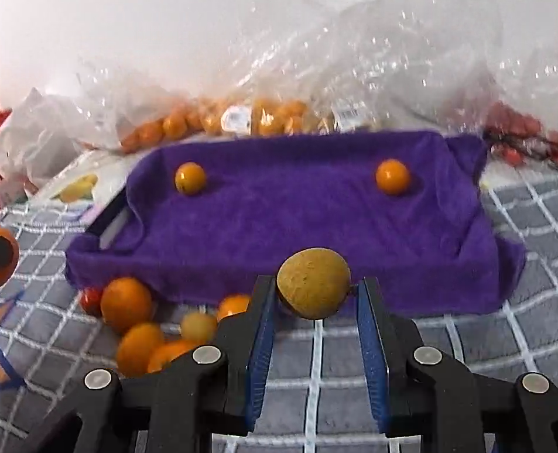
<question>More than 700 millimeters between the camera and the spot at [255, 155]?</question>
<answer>no</answer>
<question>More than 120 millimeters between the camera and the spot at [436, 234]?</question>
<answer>yes</answer>
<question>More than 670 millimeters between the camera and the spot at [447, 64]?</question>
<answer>no</answer>
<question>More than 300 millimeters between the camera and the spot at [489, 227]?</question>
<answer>no</answer>
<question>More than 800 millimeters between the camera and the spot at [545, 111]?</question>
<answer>no</answer>
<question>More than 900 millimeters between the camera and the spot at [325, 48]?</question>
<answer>no</answer>
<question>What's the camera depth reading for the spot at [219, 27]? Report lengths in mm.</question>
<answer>roughly 516 millimeters</answer>
